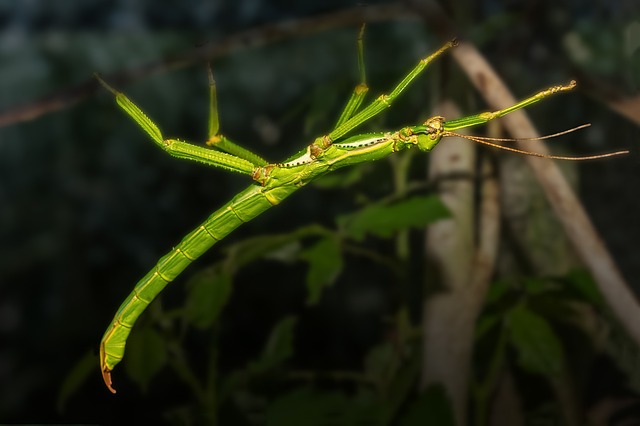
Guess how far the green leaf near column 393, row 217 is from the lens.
I'd say 0.288 m.
